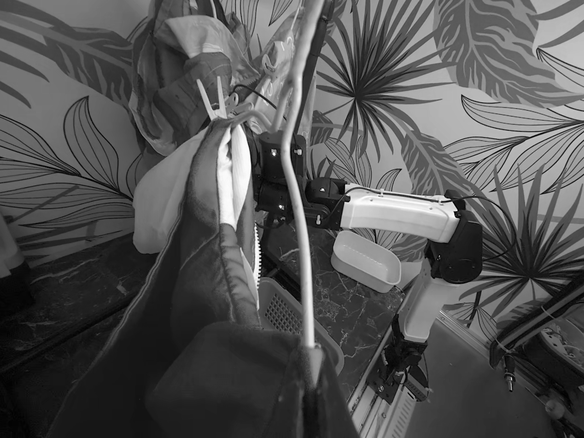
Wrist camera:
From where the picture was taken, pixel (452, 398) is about 61.1 cm away.
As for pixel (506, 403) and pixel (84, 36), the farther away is pixel (506, 403).
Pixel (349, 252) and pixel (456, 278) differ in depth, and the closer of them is pixel (456, 278).
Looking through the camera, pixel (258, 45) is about 76.8 cm away.
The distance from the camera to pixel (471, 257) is 38.3 cm.
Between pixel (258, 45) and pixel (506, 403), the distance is 120.5 cm.
